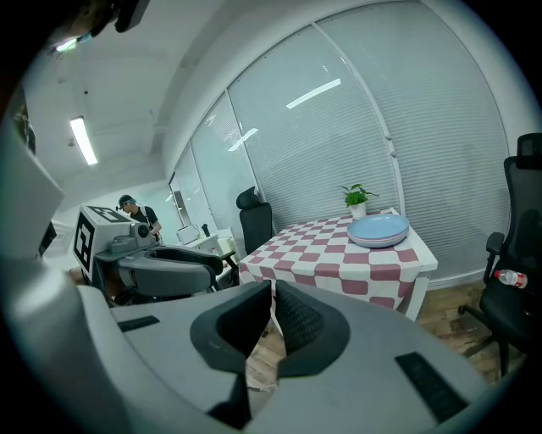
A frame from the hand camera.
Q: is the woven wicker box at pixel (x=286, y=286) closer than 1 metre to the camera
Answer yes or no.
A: I don't see a woven wicker box.
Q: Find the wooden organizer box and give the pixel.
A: I don't see a wooden organizer box.
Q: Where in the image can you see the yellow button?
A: I don't see a yellow button.
Q: how about the point at (x=330, y=270), is it farther than 0.2 metres from the camera
Answer yes or no.
A: yes
Q: Give a pixel on the small potted plant, and its distance along the optical axis in metres.
A: (x=356, y=199), 0.658 metres
